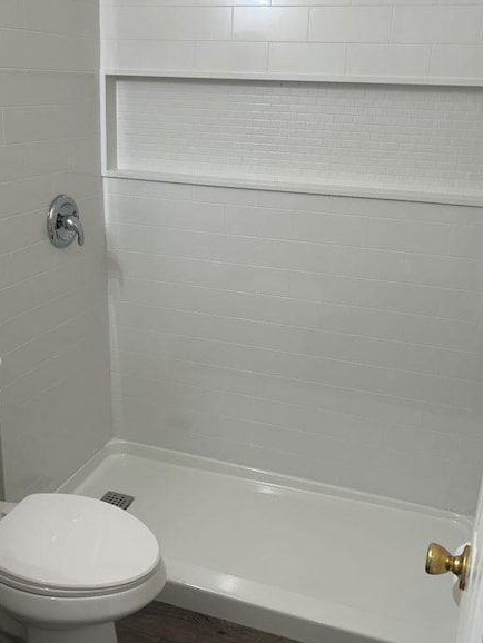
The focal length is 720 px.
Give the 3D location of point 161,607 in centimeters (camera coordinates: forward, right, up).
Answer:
(221, -25, -89)

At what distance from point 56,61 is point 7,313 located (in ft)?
2.67

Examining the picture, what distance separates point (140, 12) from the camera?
2.47 m

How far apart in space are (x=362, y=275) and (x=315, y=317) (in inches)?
9.1

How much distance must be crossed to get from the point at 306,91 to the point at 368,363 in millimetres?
960

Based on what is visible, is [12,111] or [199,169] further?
[199,169]

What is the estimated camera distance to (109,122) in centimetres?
262

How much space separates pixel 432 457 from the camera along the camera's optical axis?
2.61m

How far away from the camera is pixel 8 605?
65.0 inches

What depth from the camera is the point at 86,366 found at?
2725mm

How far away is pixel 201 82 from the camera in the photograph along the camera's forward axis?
252 cm

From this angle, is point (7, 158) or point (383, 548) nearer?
point (7, 158)

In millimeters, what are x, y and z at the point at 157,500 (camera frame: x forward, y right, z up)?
(2713, -319, -677)

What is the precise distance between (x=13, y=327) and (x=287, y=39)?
1.28 metres

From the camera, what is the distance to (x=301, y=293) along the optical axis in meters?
2.60

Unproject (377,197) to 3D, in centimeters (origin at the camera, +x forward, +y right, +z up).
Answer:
(240, 45, 41)

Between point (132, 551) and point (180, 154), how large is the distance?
147 cm

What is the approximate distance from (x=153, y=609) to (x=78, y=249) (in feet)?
4.05

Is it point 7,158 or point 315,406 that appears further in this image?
point 315,406

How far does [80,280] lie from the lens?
2.60 meters

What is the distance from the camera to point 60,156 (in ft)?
7.76
